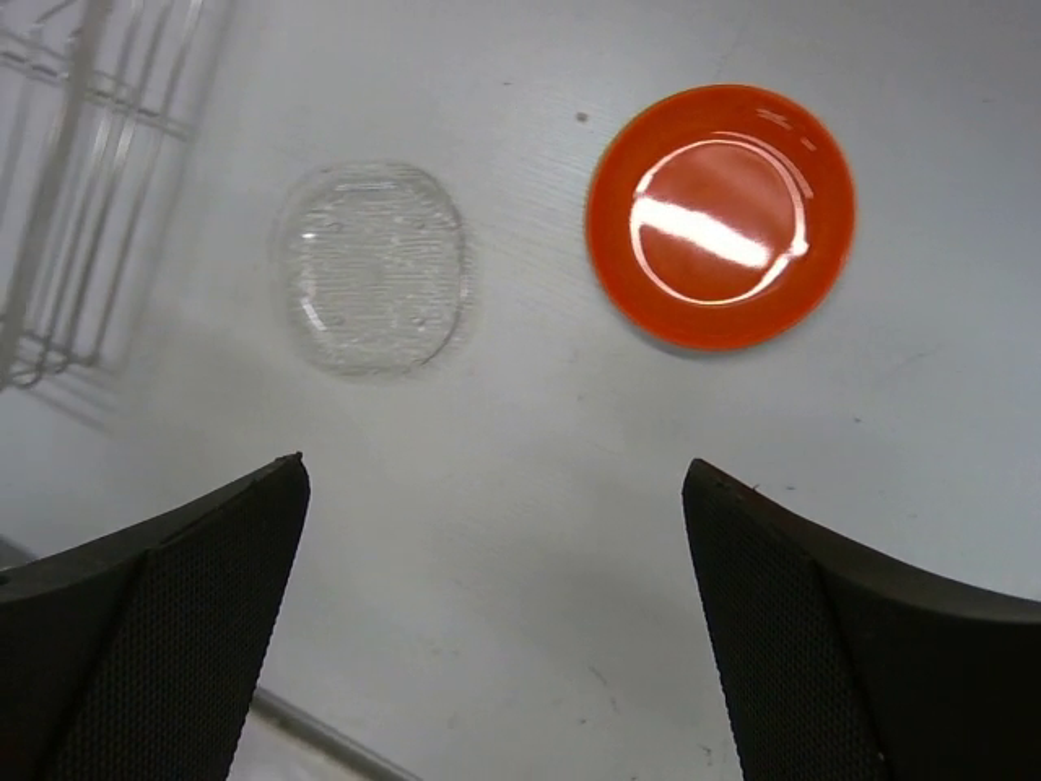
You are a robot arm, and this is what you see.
- Gust hitting the orange plate at (721, 210) on its outward-facing side: would it move left or right in the photo?
= left
- If arms enter from the left and right edges of the photo and the nearer arm always does the grasp, should the right arm take the dish rack at (103, 77)?
= no
